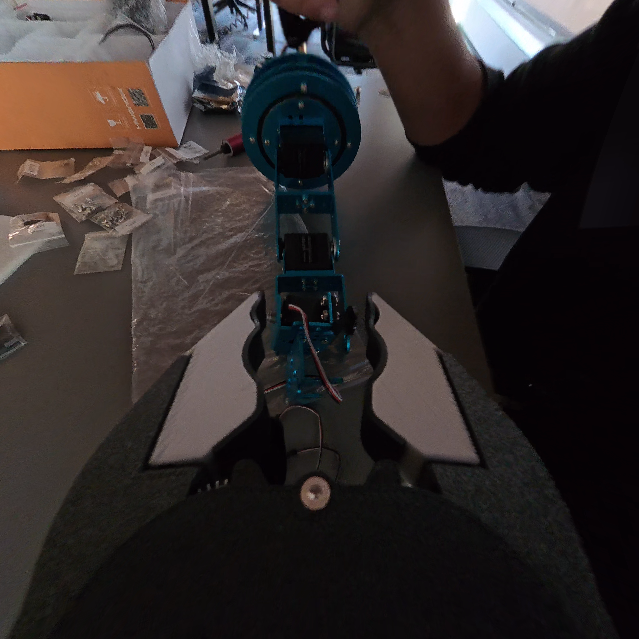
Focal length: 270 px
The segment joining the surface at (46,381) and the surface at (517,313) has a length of 40.7 centimetres.
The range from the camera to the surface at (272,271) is 26.1 centimetres.
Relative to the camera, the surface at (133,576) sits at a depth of 4.1 centimetres.
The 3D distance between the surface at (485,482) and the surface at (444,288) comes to 23.1 centimetres.
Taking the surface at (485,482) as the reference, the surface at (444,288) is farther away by 20.4 centimetres.
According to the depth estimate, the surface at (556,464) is 21.0 centimetres from the camera.
